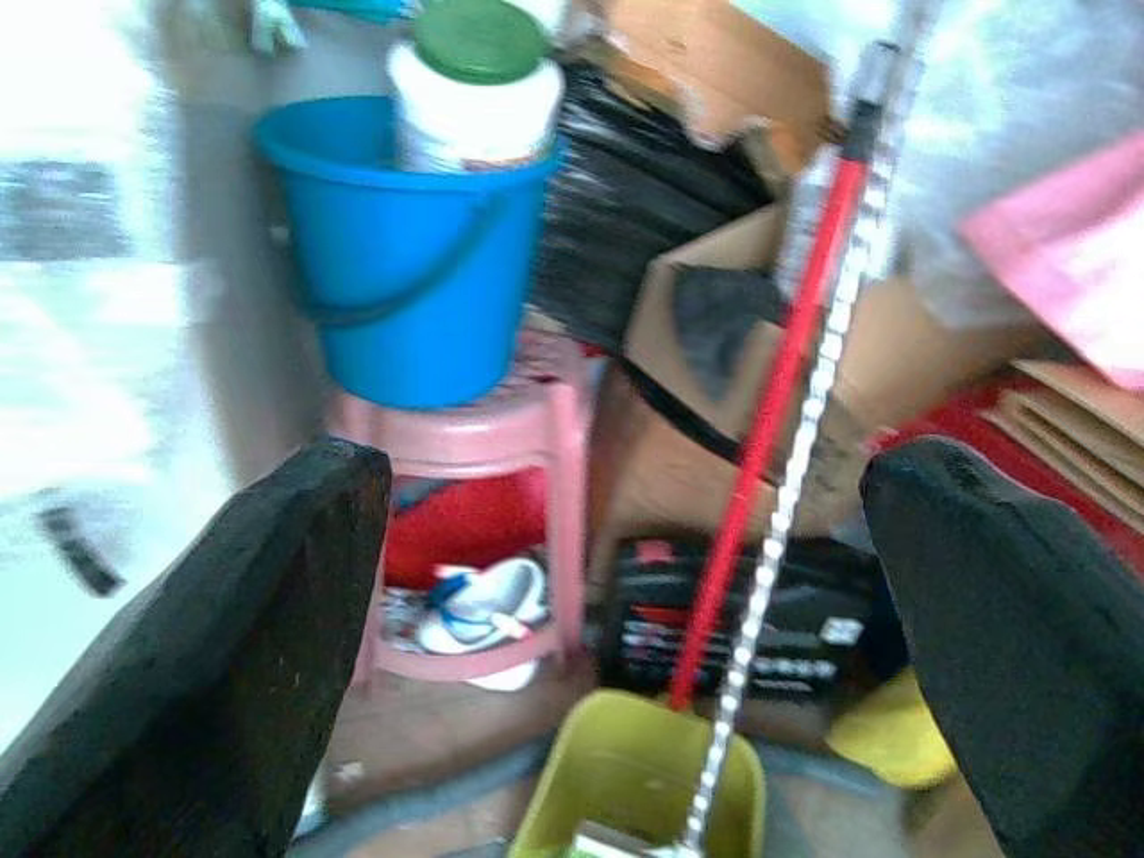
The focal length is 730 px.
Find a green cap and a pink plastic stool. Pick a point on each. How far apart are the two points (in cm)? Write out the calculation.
Green cap: at (476, 74), depth ~ 56.2 cm
Pink plastic stool: at (476, 458), depth ~ 75.1 cm
Difference across the image ~ 31.0 cm
Depth difference = 75.1 - 56.2 = 18.9 cm
Distance = sqrt(difference across the image**2 + depth difference**2) = sqrt(31.0**2 + 18.9**2) = 36.3 cm
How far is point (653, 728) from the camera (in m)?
0.842
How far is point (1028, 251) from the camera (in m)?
0.514
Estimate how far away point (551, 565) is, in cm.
87.7
